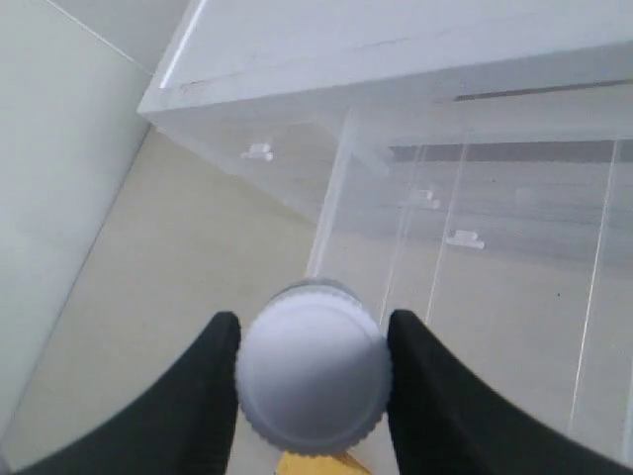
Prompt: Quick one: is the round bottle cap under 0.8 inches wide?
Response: nope

